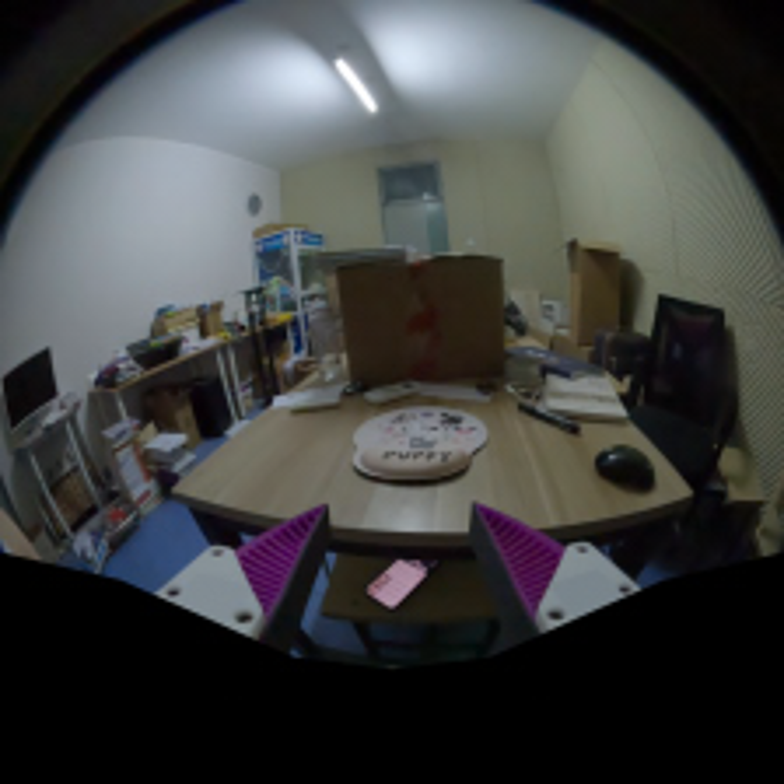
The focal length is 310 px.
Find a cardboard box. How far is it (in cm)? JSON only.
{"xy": [439, 316], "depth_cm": 74.4}
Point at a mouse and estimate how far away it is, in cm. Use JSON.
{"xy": [621, 463], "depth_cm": 32.1}
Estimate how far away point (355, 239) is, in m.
3.942
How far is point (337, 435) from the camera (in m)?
0.558
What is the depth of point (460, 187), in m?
3.351
